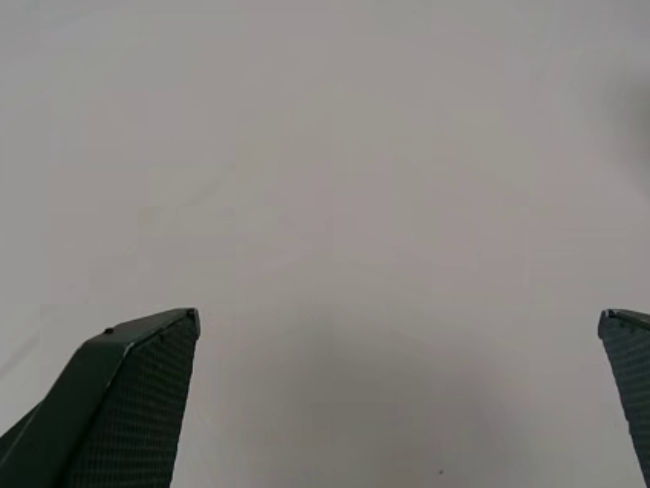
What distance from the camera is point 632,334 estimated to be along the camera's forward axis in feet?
0.31

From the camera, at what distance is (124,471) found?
0.234 ft

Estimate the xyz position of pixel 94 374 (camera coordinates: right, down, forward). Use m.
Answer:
(-0.028, 0.016, 0.071)

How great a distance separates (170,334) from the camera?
90 mm

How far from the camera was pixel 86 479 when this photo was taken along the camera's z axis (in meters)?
0.06

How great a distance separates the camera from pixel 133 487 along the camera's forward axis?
74mm

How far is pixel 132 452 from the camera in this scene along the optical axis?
2.91 inches

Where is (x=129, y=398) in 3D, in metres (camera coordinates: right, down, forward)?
(-0.024, 0.019, 0.074)

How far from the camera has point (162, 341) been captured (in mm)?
87

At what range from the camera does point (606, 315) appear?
10.3cm

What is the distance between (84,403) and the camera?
67 millimetres

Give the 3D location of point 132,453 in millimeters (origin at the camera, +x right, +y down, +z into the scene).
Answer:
(-24, 26, 74)

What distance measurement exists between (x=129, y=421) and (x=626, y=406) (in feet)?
0.25
